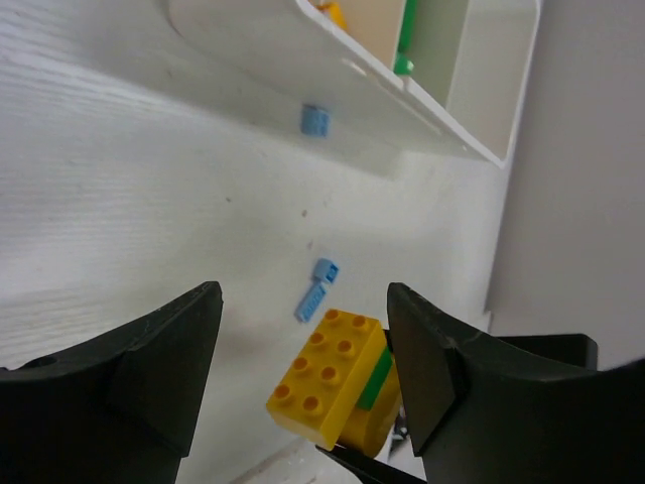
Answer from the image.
Operator: Sorting items by how far they are from the camera, closest first, does the small blue brick @ <309, 305> come after the yellow brick @ <314, 398>?
Robot: yes
Operator: Cutting away the image from the top down, is the yellow brick @ <314, 398> gone before the small blue brick @ <309, 305>?
Robot: no
